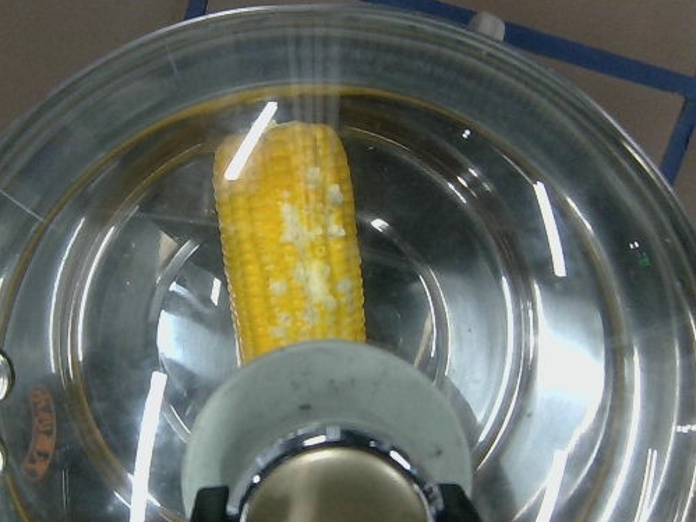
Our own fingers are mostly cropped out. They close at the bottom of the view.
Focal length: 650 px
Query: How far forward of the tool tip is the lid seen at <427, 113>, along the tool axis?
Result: 4.8 cm.
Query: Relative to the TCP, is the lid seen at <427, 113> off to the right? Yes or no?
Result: Yes.
